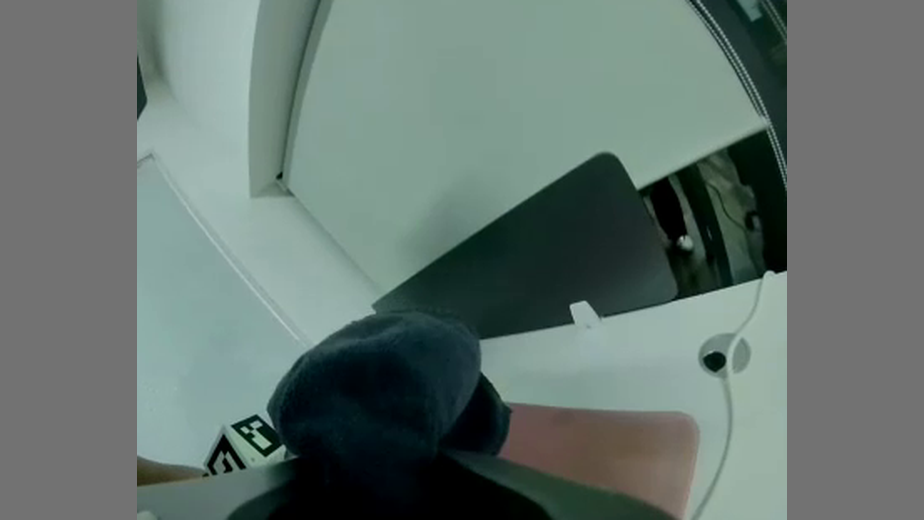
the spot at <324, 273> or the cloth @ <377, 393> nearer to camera The cloth @ <377, 393> sits closer.
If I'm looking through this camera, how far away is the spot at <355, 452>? It's 6.8 cm away.
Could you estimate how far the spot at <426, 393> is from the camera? 8.6 cm.
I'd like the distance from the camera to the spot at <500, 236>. The depth is 44.2 cm.
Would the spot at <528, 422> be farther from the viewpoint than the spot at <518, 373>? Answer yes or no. no
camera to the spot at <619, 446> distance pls 22.2 cm or so.
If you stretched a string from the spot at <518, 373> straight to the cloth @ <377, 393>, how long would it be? Roughly 41.7 cm.
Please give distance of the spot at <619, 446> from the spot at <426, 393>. roughly 28.0 cm
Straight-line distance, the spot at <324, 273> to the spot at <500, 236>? About 78.7 cm.
